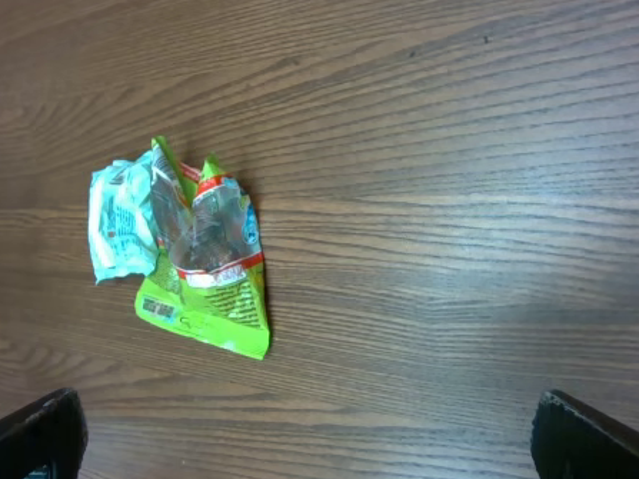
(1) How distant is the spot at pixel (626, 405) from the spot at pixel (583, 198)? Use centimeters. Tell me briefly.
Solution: Somewhere around 13.1 centimeters.
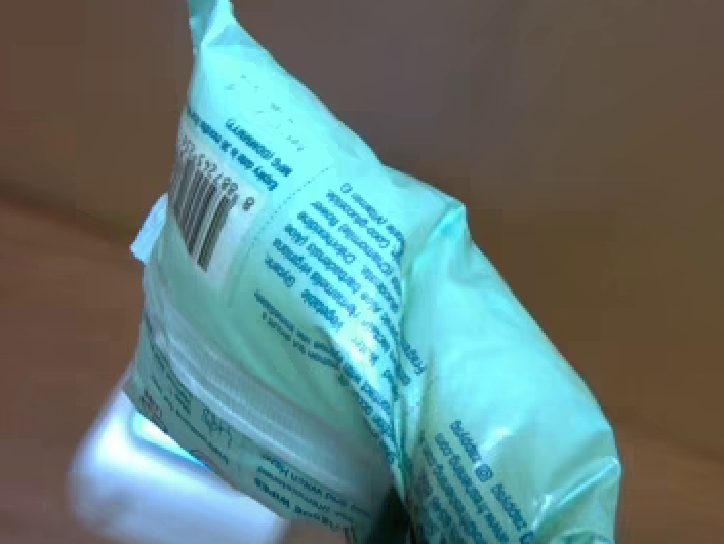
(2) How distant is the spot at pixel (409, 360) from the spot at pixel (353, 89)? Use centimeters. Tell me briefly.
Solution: Somewhere around 25.9 centimeters.
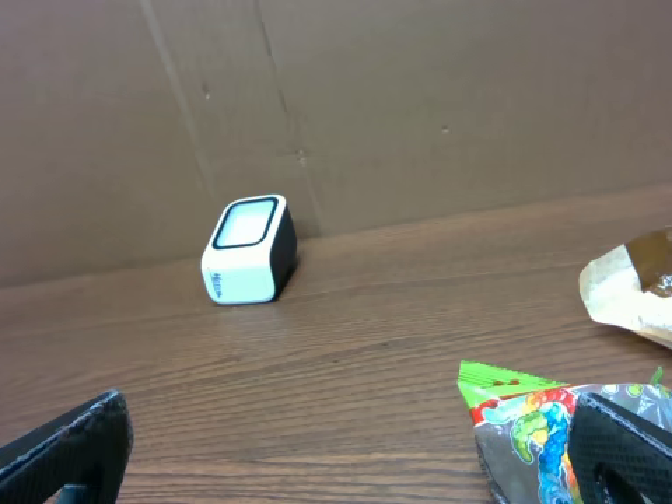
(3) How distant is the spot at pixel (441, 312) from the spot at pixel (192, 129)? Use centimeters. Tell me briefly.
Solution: Somewhere around 42.6 centimeters.
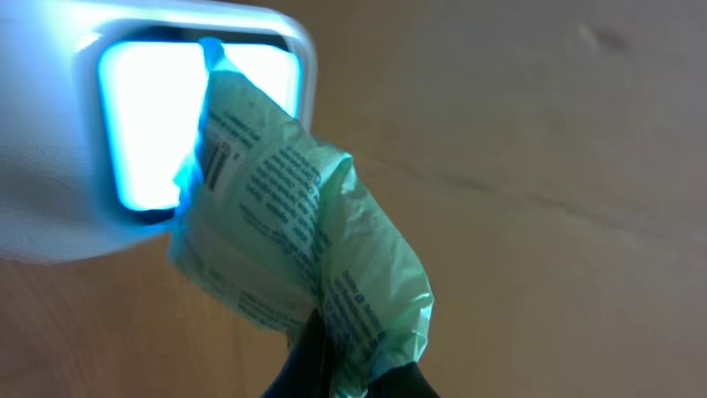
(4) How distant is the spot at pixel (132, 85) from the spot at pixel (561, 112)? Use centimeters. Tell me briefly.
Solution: Somewhere around 21.5 centimeters.
